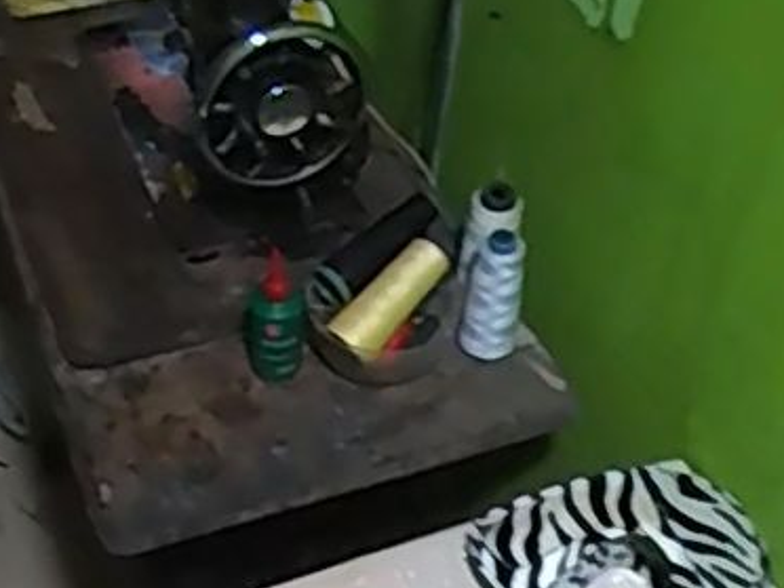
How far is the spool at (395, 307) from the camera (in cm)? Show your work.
Edges: (443, 249), (343, 349)
Physical size: about 11.1 cm
Size in pixels = sqrt((443 - 343)^2 + (349 - 249)^2) = 141 px
Focal length: about 1200 px
Depth = focal length * physical size / size in pixels = 1200 * 11.1 / 141 = 94.5 cm
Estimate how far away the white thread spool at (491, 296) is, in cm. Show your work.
Edges: (503, 230), (483, 362)
Physical size: about 10.5 cm
Size in pixels = sqrt((503 - 483)^2 + (362 - 230)^2) = 134 px
Depth = focal length * physical size / size in pixels = 1200 * 10.5 / 134 = 94.0 cm
